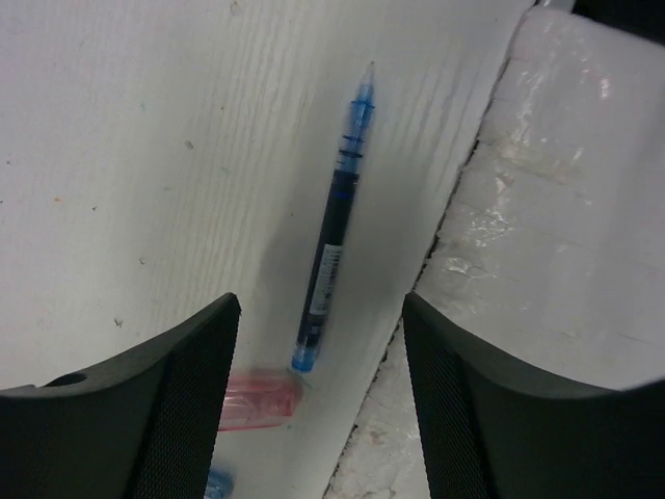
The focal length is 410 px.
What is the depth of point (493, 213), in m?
0.15
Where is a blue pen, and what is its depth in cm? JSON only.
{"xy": [345, 179], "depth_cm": 15.1}
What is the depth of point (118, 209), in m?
0.16
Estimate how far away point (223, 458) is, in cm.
19.4
